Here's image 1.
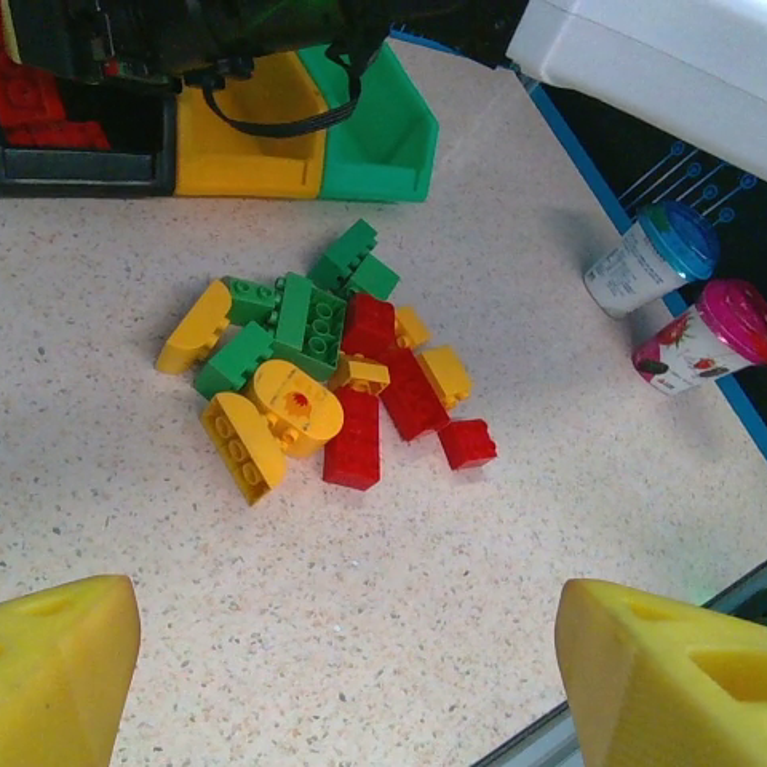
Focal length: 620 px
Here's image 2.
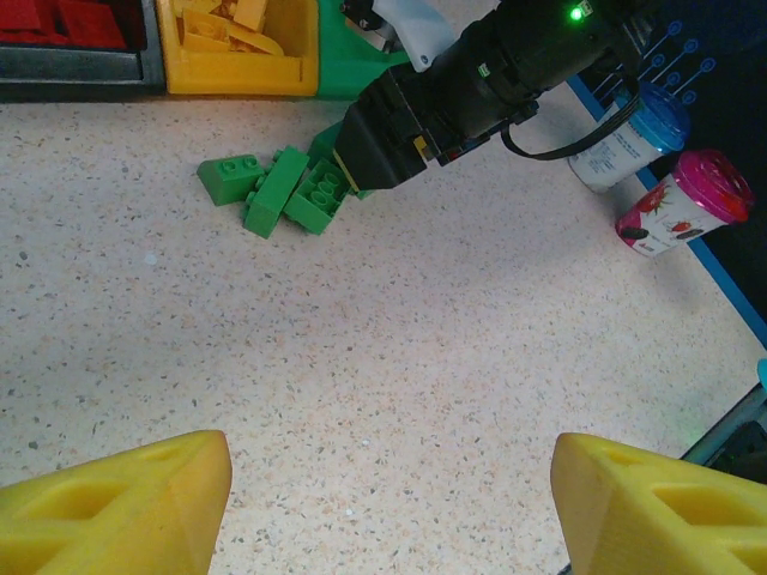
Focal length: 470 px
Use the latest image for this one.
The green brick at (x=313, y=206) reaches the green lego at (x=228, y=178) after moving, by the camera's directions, 0.054m left, 0.016m up and 0.016m back.
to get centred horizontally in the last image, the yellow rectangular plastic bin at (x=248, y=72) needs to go right.
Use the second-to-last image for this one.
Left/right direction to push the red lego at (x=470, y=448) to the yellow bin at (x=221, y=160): left.
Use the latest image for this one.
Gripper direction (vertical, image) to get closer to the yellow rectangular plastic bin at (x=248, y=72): up.
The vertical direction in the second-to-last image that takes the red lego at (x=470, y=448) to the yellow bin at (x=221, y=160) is up.
